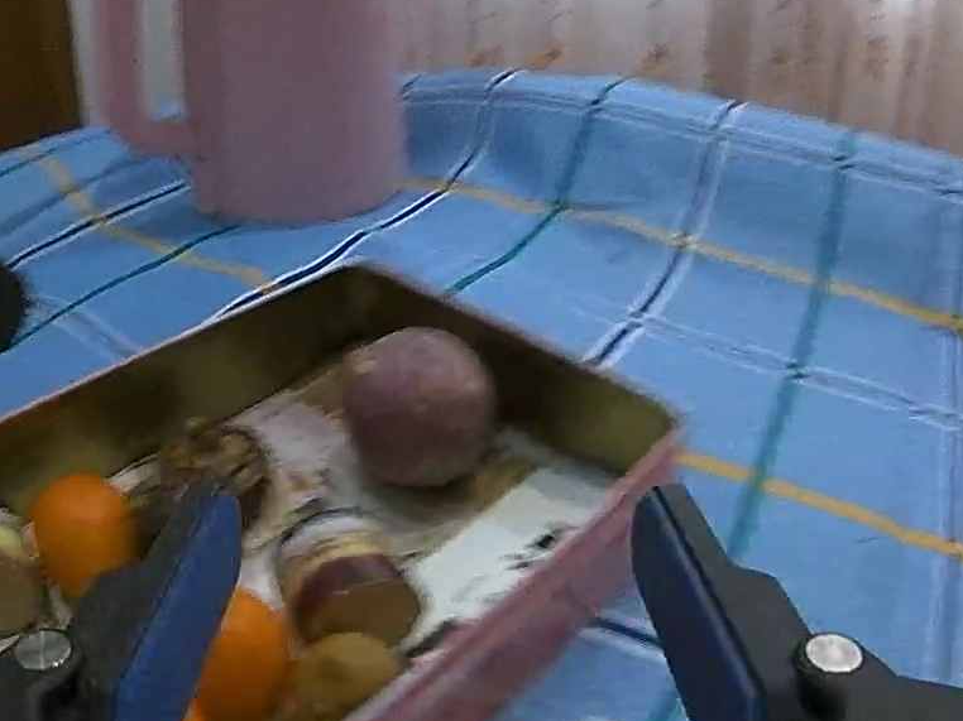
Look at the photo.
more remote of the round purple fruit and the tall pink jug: tall pink jug
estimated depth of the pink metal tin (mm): 167
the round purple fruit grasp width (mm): 48
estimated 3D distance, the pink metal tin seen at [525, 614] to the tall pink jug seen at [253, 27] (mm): 338
